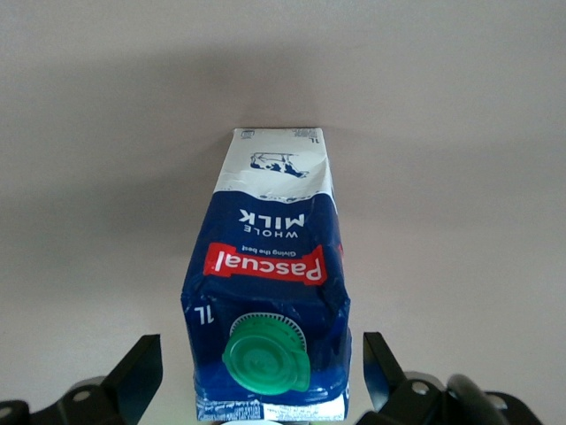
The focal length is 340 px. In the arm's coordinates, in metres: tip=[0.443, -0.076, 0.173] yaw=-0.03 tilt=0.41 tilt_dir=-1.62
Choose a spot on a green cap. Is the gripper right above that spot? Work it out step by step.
Green cap: at (266, 359)
Where the gripper would land: (262, 338)
Gap right in the picture ≈ 0.003 m
Gap up in the picture ≈ 0.022 m (as if seen from straight overhead; perspective puts the point's pixel below the landing spot)
Picture right, in the arm's axes = (cos(yaw), sin(yaw)) = (cos(-0.03), sin(-0.03)) = (1.000, -0.030)
Picture up, in the arm's axes = (-sin(yaw), cos(yaw)) = (0.030, 1.000)
Move = gap right × picture right + gap up × picture up = 0.003 × (1.000, -0.030) + 0.022 × (0.030, 1.000) = (0.004, 0.022) m
Target = tip + move = (0.443, -0.076) + (0.004, 0.022) = (0.447, -0.054) m
Distance to move = √(0.004² + 0.022²) = 0.022 m
Lined up (within 0.02 m)? 0.022 ≥ 0.02, so no
